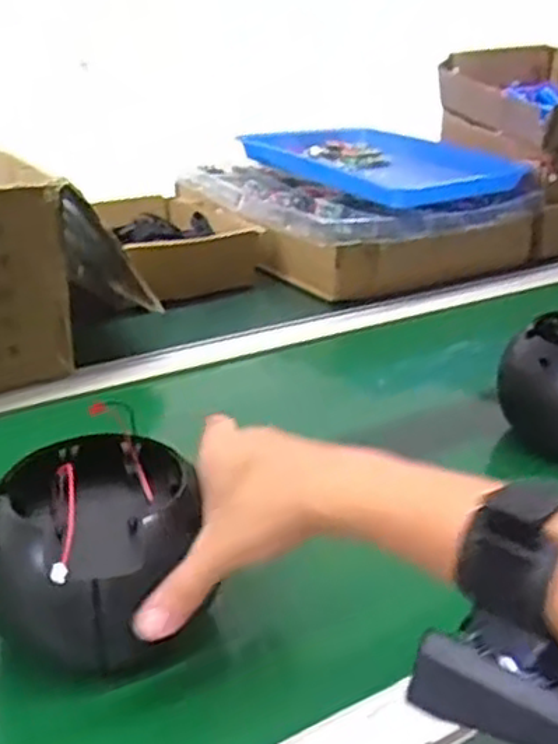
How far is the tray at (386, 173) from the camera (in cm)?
114.5
